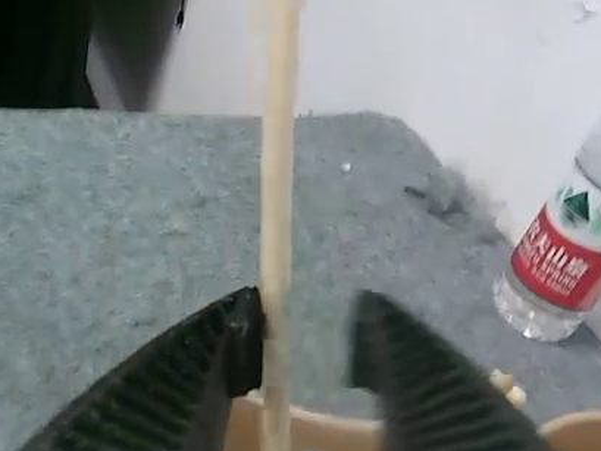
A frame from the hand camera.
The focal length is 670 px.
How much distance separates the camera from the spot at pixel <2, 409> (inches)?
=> roughly 13.6in
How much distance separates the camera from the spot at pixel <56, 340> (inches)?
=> roughly 15.1in
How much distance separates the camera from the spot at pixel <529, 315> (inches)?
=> roughly 19.4in
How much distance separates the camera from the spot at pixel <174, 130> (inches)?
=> roughly 22.4in
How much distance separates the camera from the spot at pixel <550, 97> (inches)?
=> roughly 21.3in
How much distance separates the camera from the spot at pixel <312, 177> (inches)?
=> roughly 22.3in
